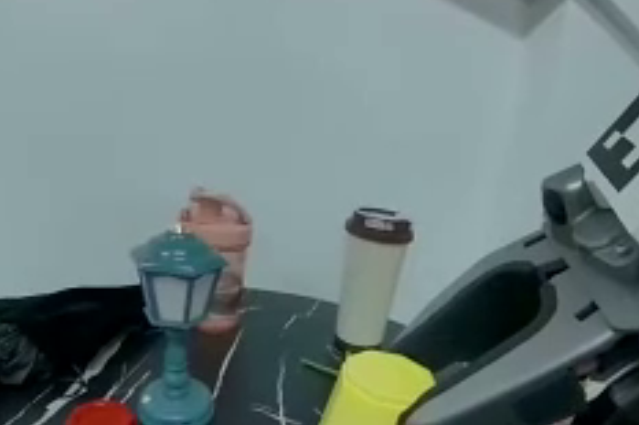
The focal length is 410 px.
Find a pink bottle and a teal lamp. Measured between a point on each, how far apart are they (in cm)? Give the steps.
Pink bottle: pixel (215, 220), depth ~ 51.3 cm
Teal lamp: pixel (179, 267), depth ~ 30.9 cm
Difference in the image plane ~ 6.4 cm
Depth difference = 51.3 - 30.9 = 20.4 cm
Distance = sqrt(difference in the image plane**2 + depth difference**2) = sqrt(6.4**2 + 20.4**2) = 21.4 cm
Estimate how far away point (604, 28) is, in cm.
96.0
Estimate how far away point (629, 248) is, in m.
0.136
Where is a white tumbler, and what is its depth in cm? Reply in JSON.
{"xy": [379, 234], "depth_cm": 49.7}
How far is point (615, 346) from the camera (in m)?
0.136
